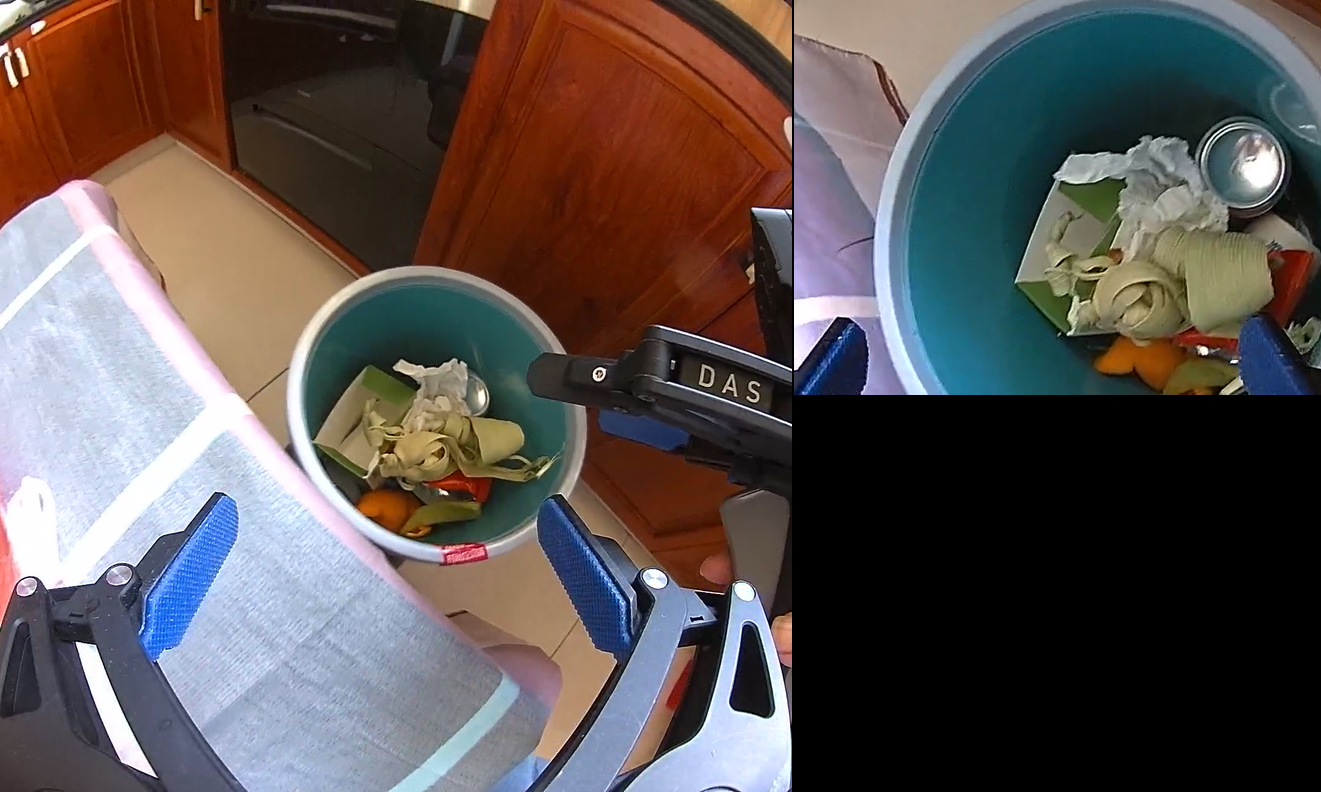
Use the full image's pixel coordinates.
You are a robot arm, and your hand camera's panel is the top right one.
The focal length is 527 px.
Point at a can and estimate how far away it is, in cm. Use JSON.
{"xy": [1243, 163], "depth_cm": 27.7}
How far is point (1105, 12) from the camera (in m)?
0.233
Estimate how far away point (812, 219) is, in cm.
30.7
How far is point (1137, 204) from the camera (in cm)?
27.8
